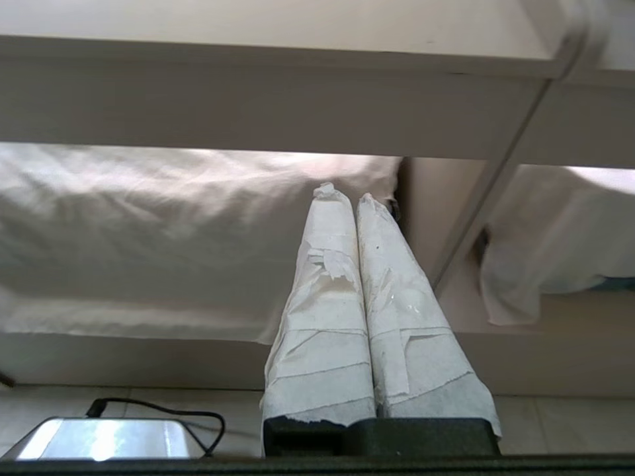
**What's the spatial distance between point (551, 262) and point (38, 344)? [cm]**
About 88.3 centimeters.

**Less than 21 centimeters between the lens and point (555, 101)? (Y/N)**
N

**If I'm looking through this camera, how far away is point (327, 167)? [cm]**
Roughly 59.6 centimeters from the viewpoint.

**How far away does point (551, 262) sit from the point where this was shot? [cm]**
Somewhere near 66.7 centimeters.

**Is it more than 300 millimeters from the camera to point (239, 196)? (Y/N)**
Y

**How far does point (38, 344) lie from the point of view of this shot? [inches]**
Somewhere near 30.0 inches.

